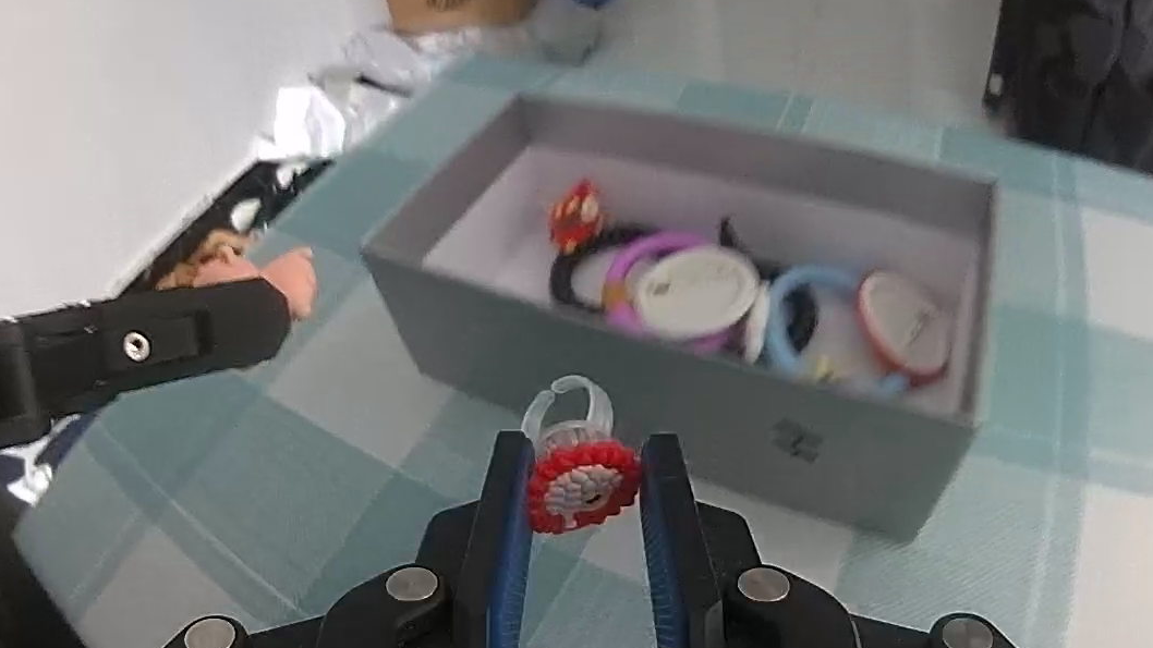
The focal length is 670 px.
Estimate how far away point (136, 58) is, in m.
0.82
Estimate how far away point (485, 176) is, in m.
0.25
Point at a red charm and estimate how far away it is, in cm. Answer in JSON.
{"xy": [581, 484], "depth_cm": 11.1}
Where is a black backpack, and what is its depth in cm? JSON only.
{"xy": [1131, 12], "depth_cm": 31.9}
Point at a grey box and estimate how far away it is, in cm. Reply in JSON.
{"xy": [720, 169], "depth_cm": 23.5}
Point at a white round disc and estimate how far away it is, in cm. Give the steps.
Position in the image: (702, 292)
Endpoints: (635, 308), (758, 277)
Size in the image = sqrt((758 - 635)^2 + (308 - 277)^2) = 127 px
Physical size: about 4.2 cm
Distance = focal length * physical size / size in the image = 670 * 4.2 / 127 = 22.2 cm
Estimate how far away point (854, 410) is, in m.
0.14
